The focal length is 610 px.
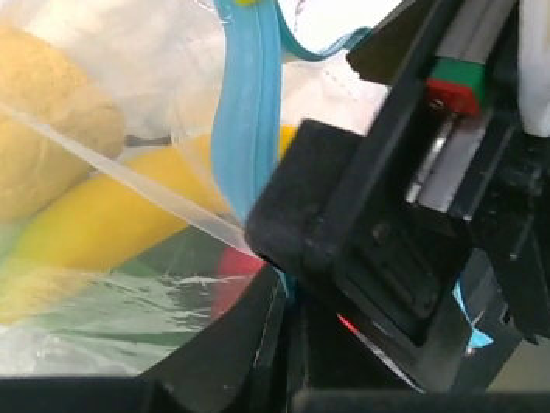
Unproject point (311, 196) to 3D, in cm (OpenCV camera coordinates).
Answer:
(0.5, -0.1, 8.4)

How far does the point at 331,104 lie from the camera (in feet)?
1.343

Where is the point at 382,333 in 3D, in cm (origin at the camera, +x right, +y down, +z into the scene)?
(1.8, 2.1, 9.9)

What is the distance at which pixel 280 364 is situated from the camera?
0.291ft

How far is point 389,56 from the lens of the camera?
0.198 meters

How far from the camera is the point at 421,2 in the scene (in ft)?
0.543

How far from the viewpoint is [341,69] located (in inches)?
16.19

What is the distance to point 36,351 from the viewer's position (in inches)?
11.86

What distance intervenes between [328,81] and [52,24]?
0.573 ft

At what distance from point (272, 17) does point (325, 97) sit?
282 mm

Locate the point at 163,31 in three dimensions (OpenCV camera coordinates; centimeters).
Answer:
(-6.2, -9.8, 34.7)

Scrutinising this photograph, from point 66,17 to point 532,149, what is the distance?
289 millimetres

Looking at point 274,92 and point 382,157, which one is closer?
point 382,157

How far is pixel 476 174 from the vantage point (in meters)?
0.082

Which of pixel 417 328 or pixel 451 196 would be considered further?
pixel 417 328

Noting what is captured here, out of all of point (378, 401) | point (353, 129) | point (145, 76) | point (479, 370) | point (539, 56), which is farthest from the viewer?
point (479, 370)

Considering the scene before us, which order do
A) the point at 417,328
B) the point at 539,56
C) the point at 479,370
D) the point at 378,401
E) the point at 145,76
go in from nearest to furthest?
1. the point at 378,401
2. the point at 539,56
3. the point at 417,328
4. the point at 145,76
5. the point at 479,370

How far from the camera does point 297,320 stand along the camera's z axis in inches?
4.08

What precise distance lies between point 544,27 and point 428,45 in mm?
16

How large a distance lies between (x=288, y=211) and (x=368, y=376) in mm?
25

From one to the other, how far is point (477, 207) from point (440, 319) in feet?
0.145

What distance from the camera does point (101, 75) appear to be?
32.3cm
